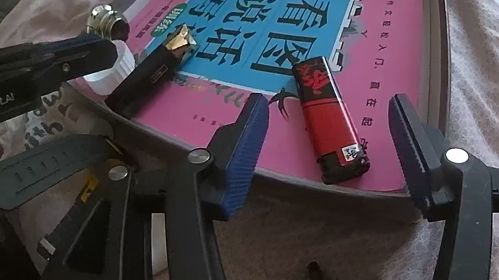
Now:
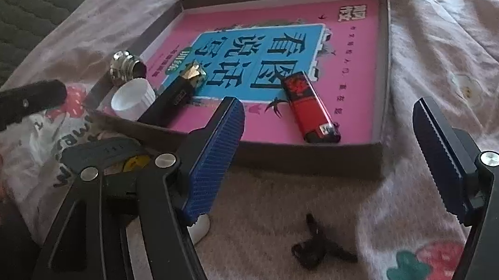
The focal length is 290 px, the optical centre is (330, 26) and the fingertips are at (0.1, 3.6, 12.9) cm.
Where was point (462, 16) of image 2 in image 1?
out of view
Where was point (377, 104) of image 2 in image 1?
[419, 114]
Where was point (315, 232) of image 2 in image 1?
out of view
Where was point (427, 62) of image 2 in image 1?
[483, 64]
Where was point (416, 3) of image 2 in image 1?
out of view
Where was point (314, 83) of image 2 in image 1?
[337, 74]
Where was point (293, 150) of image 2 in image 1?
[299, 182]
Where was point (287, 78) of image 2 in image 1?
[301, 63]
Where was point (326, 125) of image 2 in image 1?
[351, 147]
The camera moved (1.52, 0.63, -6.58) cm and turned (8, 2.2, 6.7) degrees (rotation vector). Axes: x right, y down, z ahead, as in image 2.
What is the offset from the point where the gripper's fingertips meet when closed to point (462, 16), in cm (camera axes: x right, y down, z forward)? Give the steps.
In image 1: out of view, so can't triangulate
Depth by eye ~ 29.3 cm
Right of the camera ~ 14.4 cm
Down from the camera ~ -1.0 cm
Offset = (right, down, depth) - fingertips = (14.4, -1.0, 29.3) - (0.1, 3.6, 12.9) = (14.3, -4.6, 16.4) cm
Between the fingers? no
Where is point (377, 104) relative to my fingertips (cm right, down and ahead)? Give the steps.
In image 1: (419, 114)
Lens distortion: too large to triangulate
Depth by eye ~ 20.3 cm
Right of the camera ~ 3.3 cm
Down from the camera ~ 5.7 cm
Offset = (right, down, depth) - fingertips = (3.3, 5.7, 20.3) - (0.1, 3.6, 12.9) = (3.2, 2.1, 7.4) cm
Between the fingers? no
